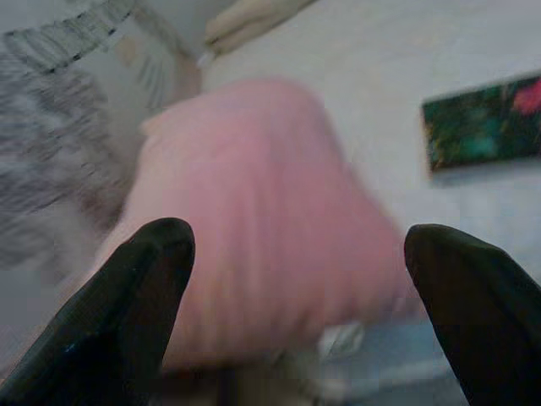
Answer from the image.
Looking at the point at column 179, row 237 and the point at column 363, row 300, what sits nearer the lens is the point at column 179, row 237.
The point at column 363, row 300 lies at a distance from the point at column 154, row 211 of about 165 millimeters.
As the crow flies, the point at column 179, row 237 to the point at column 101, row 271 is 25 millimeters.
Looking at the point at column 247, row 215 and the point at column 88, row 125, the camera sits closer to the point at column 247, row 215.
Along the camera's viewing axis, the point at column 429, row 123 is 419 millimeters out.
